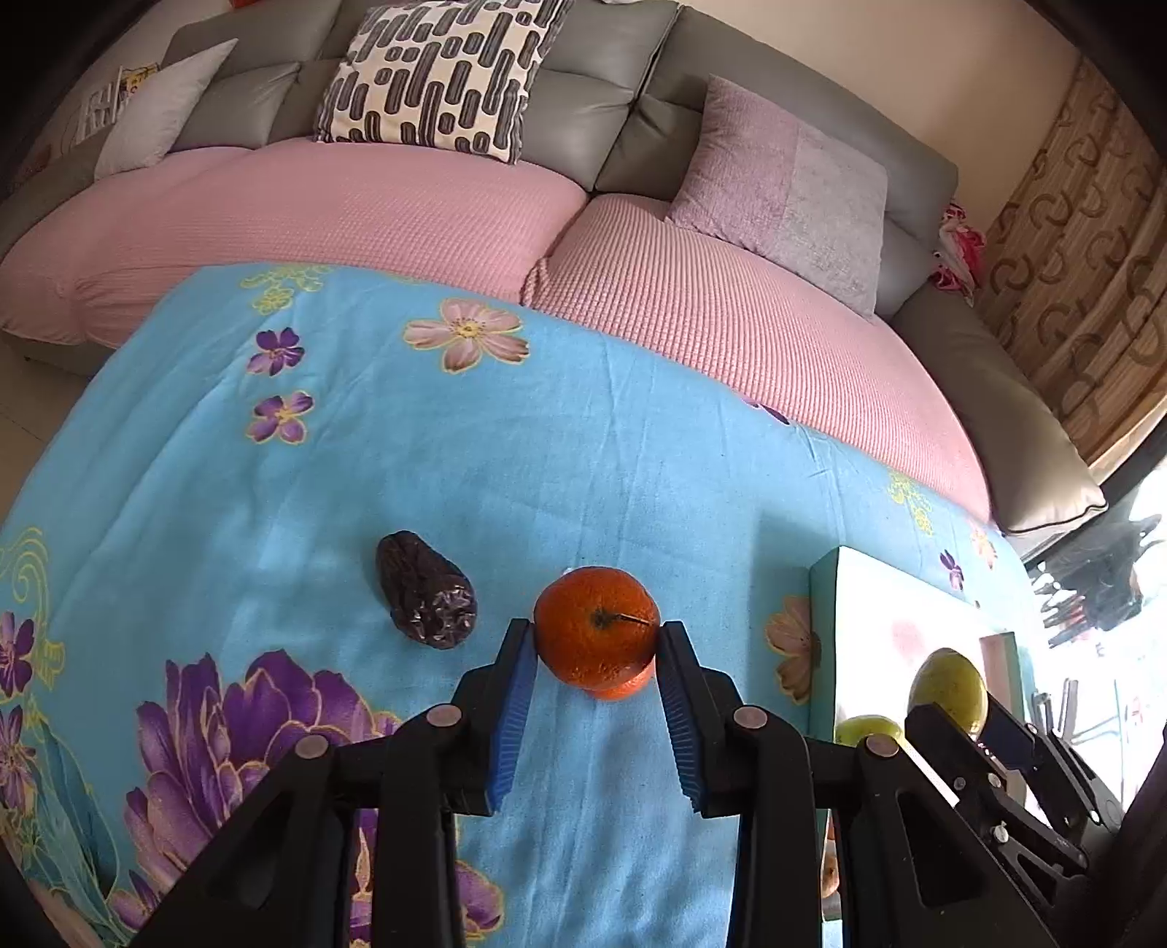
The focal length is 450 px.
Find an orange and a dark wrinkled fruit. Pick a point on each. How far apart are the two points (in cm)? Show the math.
Orange: at (597, 620), depth ≈ 11.1 cm
Dark wrinkled fruit: at (427, 591), depth ≈ 17.2 cm
Gap across the image ≈ 6.8 cm
Depth gap = 17.2 - 11.1 = 6.1 cm
Straight-line distance = √(gap across the image² + depth gap²) = √(6.8² + 6.1²) = 9.1 cm
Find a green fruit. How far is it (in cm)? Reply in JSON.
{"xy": [848, 732], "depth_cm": 19.3}
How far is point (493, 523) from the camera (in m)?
0.226
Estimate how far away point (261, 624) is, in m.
0.156
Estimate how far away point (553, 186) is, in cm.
60.5
